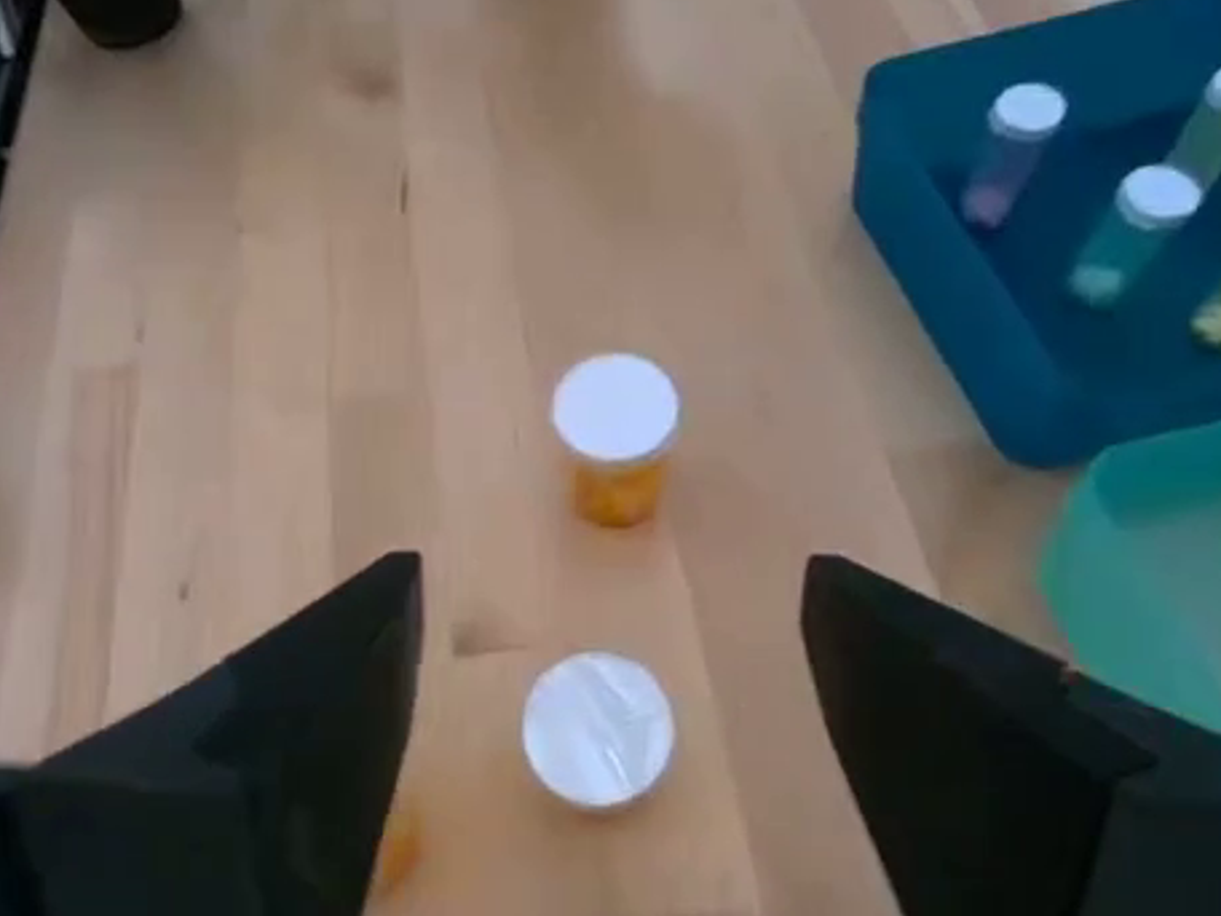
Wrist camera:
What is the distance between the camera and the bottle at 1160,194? Approximately 33.9 cm.
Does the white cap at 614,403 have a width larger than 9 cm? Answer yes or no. No.
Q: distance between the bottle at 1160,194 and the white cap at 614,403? Approximately 23.4 cm.
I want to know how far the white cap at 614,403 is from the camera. Approximately 31.4 cm.
